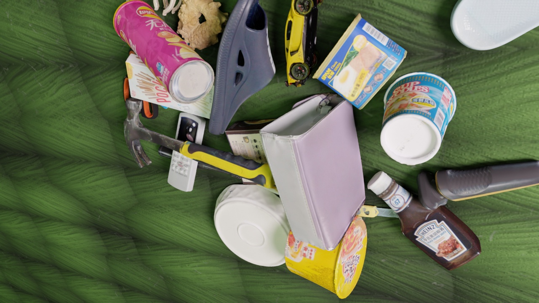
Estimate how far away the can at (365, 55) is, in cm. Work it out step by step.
Edge pixels: (382, 33), (337, 94)
Actual span ≈ 10.4 cm
Apparent span = √((382 - 337)² + (94 - 33)²) = 76 px
Focal length ≈ 390 px
Depth = focal length · actual span / apparent span = 390 · 10.4 / 76 = 53.4 cm
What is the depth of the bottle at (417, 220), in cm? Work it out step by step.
Edge pixels: (373, 175), (471, 260)
Actual span ≈ 20.9 cm
Apparent span = √((471 - 373)² + (260 - 175)²) = 130 px
Depth = focal length · actual span / apparent span = 390 · 20.9 / 130 = 62.7 cm
